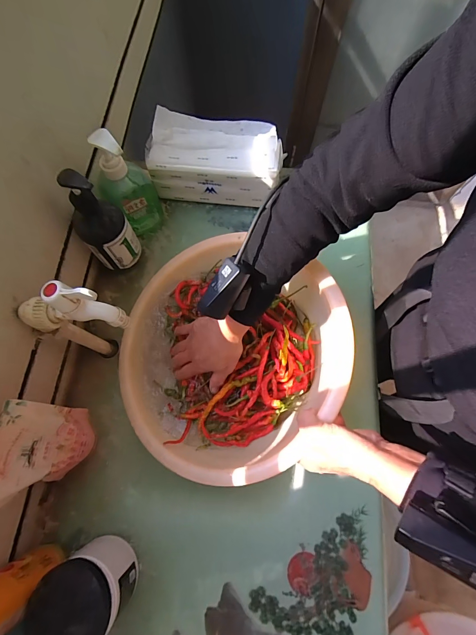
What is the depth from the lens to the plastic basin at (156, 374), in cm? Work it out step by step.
Edges: (236, 232), (236, 487)
Physical span across the line of sight ≈ 36.6 cm
Span in pixels = 487 - 232 = 255 px
Focal length ≈ 300 px
Depth = focal length · physical span / span in pixels = 300 · 36.6 / 255 = 43.1 cm
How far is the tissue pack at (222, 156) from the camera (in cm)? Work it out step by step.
Edges: (146, 146), (282, 167)
Physical span across the line of sight ≈ 24.7 cm
Span in pixels = √((282 - 146)² + (167 - 146)²) = 138 px
Depth = focal length · physical span / span in pixels = 300 · 24.7 / 138 = 53.7 cm
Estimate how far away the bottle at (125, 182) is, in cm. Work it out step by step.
Edges: (87, 140), (162, 224)
Physical span across the line of sight ≈ 17.6 cm
Span in pixels = √((162 - 87)² + (224 - 140)²) = 113 px
Depth = focal length · physical span / span in pixels = 300 · 17.6 / 113 = 46.7 cm
